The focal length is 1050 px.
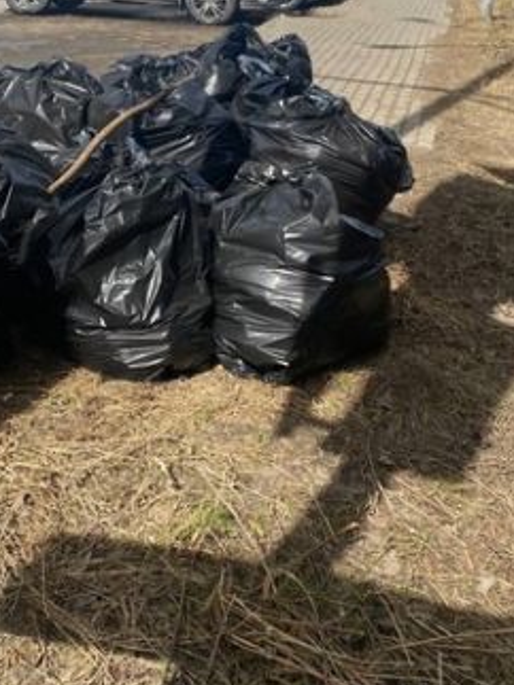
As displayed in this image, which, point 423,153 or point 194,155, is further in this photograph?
point 423,153

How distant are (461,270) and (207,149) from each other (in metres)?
1.36

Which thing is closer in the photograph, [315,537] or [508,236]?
[315,537]

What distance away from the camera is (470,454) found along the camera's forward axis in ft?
11.7

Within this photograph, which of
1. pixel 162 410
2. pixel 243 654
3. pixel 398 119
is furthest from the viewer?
pixel 398 119

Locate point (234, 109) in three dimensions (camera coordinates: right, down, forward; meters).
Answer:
(-0.11, -1.16, 5.16)

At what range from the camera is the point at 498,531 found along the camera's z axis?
3163 mm

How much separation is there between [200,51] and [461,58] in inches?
251

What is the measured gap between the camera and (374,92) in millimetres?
9502

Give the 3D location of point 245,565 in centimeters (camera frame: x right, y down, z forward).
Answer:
(-3, 59, 284)

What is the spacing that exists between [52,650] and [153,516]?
587 mm

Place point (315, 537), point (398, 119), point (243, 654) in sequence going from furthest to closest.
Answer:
point (398, 119) > point (315, 537) > point (243, 654)

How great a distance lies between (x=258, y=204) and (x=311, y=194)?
0.63 feet

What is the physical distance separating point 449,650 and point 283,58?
413 cm

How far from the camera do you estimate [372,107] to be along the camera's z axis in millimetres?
8805

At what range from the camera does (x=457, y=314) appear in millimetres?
4603

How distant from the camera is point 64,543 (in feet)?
9.40

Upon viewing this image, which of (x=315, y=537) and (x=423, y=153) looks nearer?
(x=315, y=537)

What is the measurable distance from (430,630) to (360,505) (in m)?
0.53

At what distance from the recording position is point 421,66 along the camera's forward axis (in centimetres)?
1101

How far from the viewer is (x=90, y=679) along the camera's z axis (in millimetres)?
2416

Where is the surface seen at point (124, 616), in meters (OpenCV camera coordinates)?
(-0.33, 0.67, 2.61)

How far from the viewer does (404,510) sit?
10.5ft
